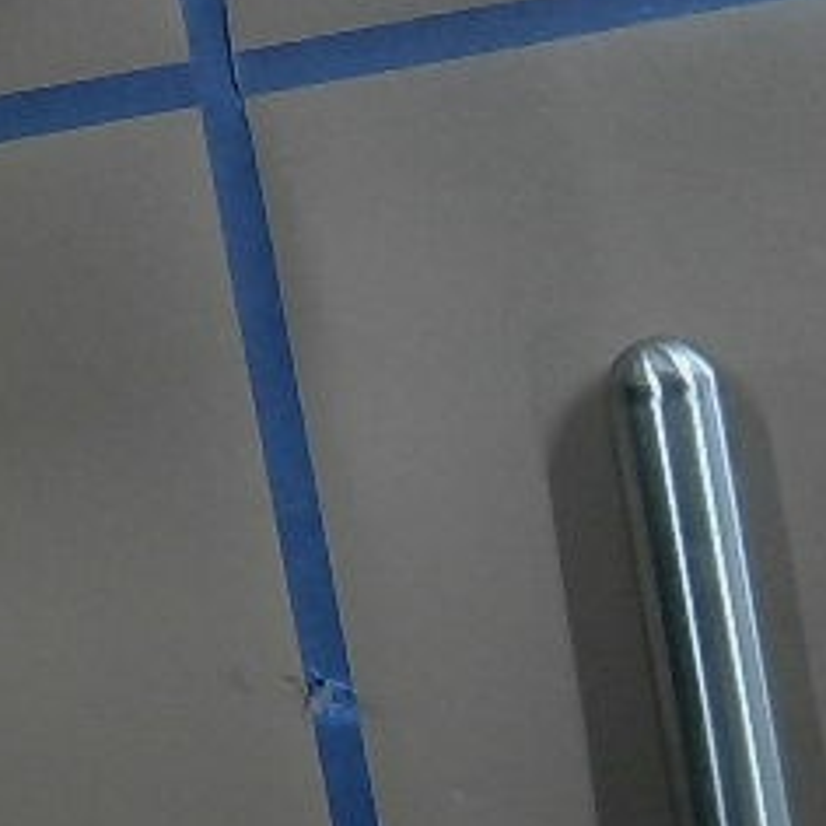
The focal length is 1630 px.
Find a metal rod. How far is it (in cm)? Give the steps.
Location: (673, 456)
Opposite edges: (686, 769), (779, 752)
Apparent size = √((779 - 686)² + (769 - 752)²) = 95 px
Real size ≈ 1.9 cm
Depth = focal length × real size / apparent size = 1630 × 1.9 / 95 = 32.6 cm
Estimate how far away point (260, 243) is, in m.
0.345
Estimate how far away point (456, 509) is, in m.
0.346
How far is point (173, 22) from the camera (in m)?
0.345
